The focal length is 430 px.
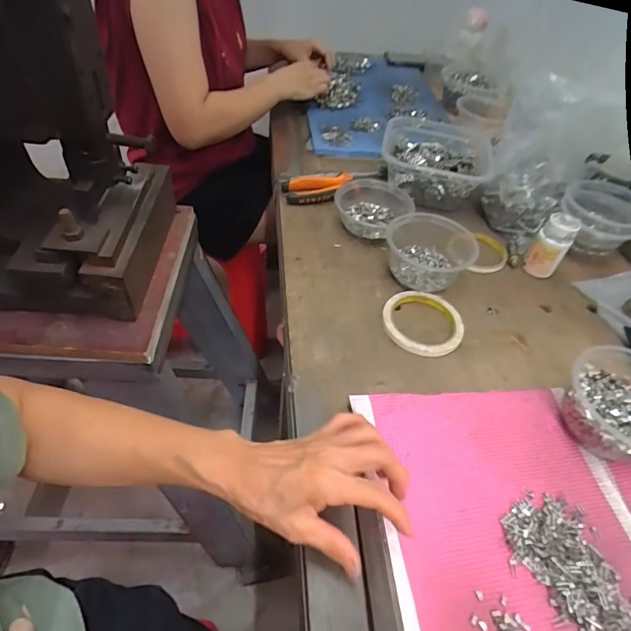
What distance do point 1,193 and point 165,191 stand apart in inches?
8.07

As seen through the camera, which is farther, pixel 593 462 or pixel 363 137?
pixel 363 137

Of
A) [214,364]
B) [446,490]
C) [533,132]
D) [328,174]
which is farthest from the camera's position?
[214,364]

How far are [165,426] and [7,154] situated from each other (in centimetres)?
33.0

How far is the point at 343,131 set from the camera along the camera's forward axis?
0.82 m

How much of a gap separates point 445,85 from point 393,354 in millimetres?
751

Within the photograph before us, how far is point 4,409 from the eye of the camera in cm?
30.1

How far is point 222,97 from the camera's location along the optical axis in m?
0.75

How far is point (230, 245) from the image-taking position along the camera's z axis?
3.329 ft

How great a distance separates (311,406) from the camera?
447 millimetres

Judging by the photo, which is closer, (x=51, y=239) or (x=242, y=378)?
(x=51, y=239)

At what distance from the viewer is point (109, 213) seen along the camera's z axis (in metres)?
0.53

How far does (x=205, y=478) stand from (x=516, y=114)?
60.6cm

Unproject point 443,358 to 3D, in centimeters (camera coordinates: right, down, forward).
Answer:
(14.8, 5.0, 49.5)

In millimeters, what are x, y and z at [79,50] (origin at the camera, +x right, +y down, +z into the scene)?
(-220, -247, 402)

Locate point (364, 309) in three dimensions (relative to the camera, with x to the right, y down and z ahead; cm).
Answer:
(6.1, -0.7, 53.1)

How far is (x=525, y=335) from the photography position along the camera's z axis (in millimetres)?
535

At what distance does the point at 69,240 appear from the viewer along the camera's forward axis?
473 mm

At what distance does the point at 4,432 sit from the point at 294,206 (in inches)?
18.89

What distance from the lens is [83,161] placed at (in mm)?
482

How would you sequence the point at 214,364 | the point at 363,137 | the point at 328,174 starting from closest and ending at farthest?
1. the point at 328,174
2. the point at 363,137
3. the point at 214,364

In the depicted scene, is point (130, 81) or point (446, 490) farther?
point (130, 81)

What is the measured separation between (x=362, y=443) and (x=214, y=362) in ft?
2.49
